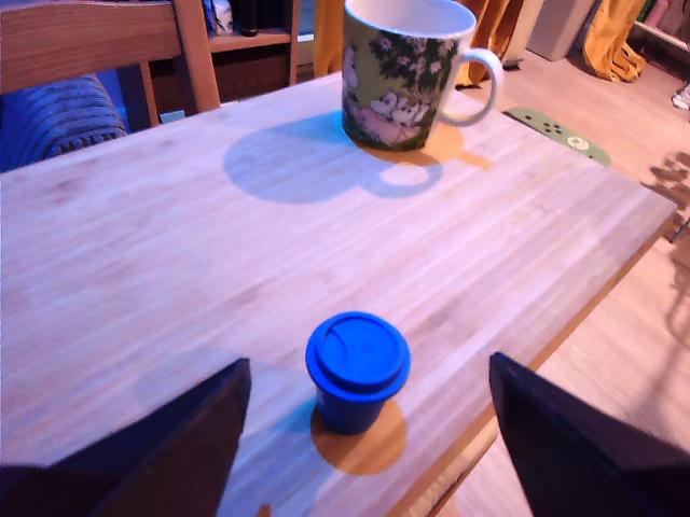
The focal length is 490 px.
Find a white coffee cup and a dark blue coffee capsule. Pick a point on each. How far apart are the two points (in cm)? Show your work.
White coffee cup: pixel (404, 70), depth ≈ 29.4 cm
Dark blue coffee capsule: pixel (356, 372), depth ≈ 16.2 cm
Difference across the image ≈ 15.6 cm
Depth difference = 29.4 - 16.2 = 13.2 cm
Straight-line distance = √(difference across the image² + depth difference²) = √(15.6² + 13.2²) = 20.4 cm
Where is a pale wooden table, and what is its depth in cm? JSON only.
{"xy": [163, 248], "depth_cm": 25.1}
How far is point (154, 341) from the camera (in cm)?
21.2
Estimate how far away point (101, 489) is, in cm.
6.9
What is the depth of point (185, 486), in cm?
9.3
